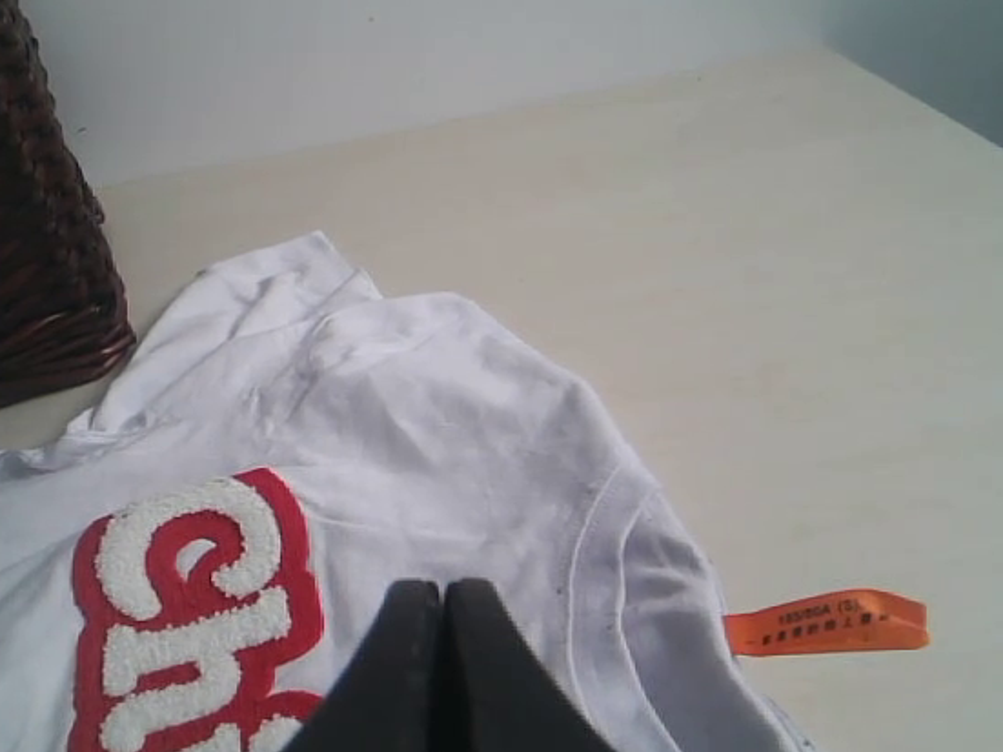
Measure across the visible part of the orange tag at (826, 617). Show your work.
True span ~ 1.9 cm
Edge pixels: (825, 594), (828, 652)
Span in the image = sqrt((828 - 825)**2 + (652 - 594)**2) = 58 px
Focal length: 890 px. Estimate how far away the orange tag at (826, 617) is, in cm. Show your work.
Depth = focal length * true span / span in the image = 890 * 1.9 / 58 = 29.2 cm
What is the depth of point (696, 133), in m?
0.593
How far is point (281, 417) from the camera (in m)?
0.404
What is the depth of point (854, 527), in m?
0.327
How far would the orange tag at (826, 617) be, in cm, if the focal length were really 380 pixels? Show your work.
Depth = focal length * true span / span in the image = 380 * 1.9 / 58 = 12.4 cm
